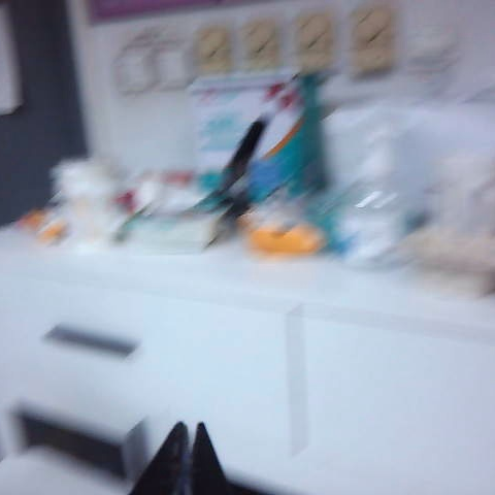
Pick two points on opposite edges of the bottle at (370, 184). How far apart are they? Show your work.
Real span ≈ 15.3 cm
Edges: (370, 133), (370, 267)
Apparent span = 267 - 133 = 134 px
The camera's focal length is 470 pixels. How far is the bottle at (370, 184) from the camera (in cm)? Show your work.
Distance = focal length · real span / apparent span = 470 · 15.3 / 134 = 53.7 cm
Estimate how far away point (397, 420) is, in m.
0.481
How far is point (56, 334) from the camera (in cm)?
69.4
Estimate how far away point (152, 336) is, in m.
0.605
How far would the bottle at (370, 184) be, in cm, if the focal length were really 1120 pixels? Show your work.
Distance = focal length · real span / apparent span = 1120 · 15.3 / 134 = 127.9 cm
